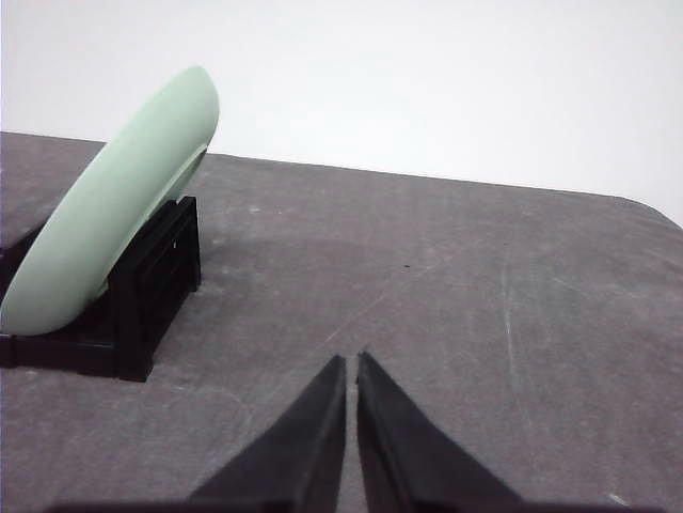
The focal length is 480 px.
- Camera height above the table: 221 mm
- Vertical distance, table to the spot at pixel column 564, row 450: 0 mm
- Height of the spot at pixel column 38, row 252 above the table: 105 mm
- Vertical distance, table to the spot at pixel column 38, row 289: 84 mm
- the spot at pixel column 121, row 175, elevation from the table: 137 mm
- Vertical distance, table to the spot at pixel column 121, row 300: 56 mm
